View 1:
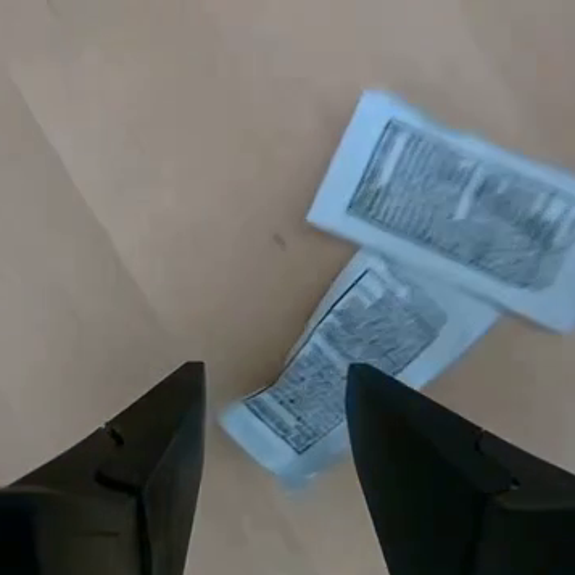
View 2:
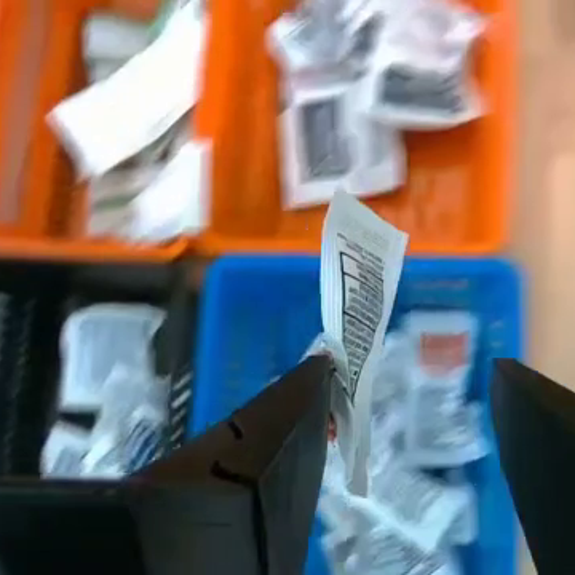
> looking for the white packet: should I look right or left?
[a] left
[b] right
a
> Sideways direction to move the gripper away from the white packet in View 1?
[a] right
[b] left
b
